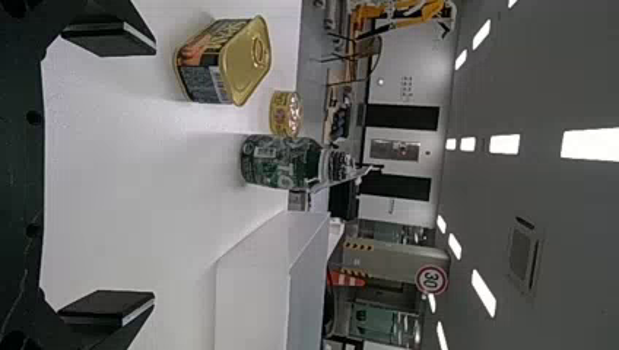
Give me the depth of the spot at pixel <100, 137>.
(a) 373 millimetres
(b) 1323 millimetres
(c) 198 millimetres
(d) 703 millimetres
(c) 198 millimetres
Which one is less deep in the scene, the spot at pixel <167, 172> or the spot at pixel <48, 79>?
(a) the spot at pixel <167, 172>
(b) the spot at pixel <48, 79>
(b) the spot at pixel <48, 79>
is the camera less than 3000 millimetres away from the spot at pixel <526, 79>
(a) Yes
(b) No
(b) No
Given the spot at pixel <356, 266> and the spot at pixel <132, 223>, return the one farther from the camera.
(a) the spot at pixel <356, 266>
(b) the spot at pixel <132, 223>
(a) the spot at pixel <356, 266>
